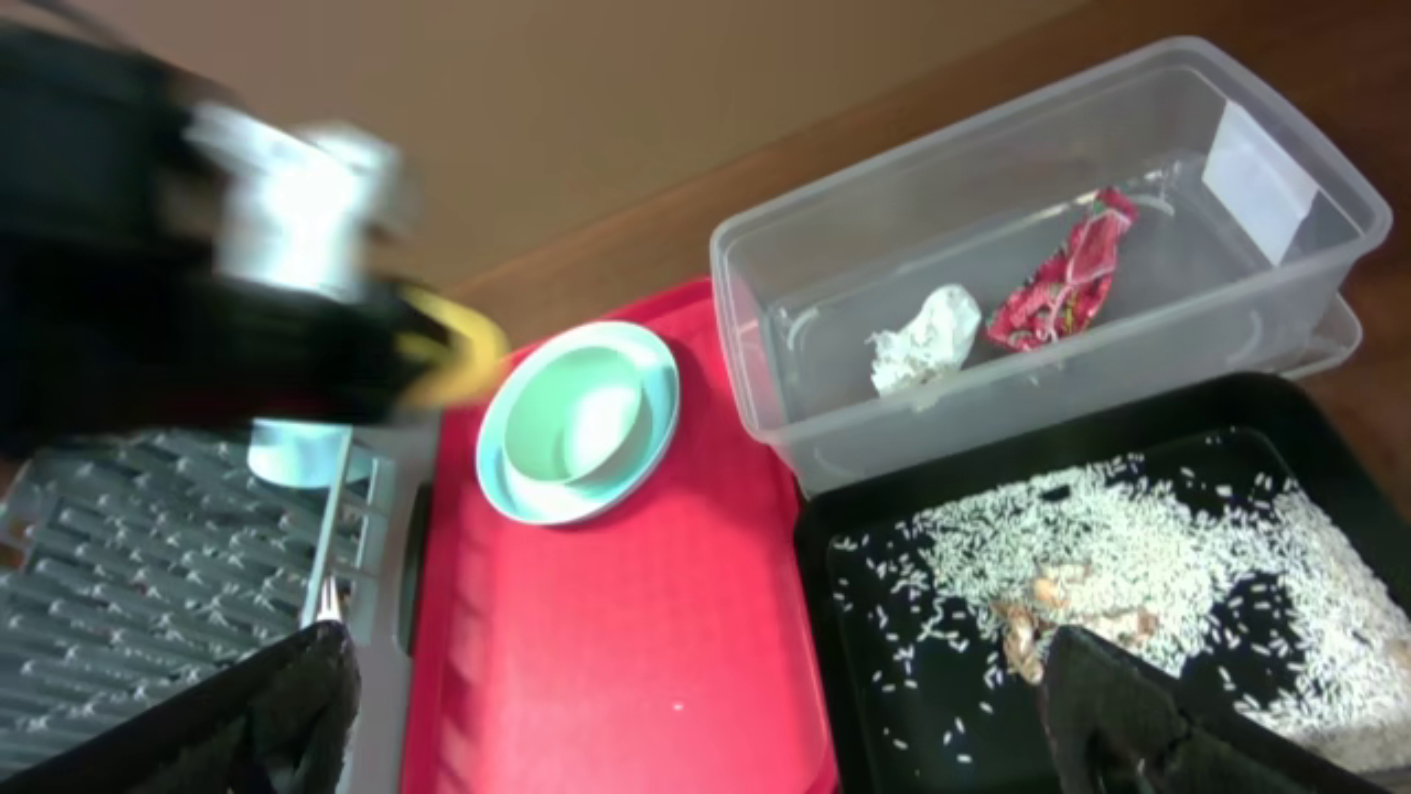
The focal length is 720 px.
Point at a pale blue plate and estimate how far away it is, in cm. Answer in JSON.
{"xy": [536, 503], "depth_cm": 54.9}
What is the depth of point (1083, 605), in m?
0.370
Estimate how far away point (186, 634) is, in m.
0.592
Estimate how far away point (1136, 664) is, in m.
0.079
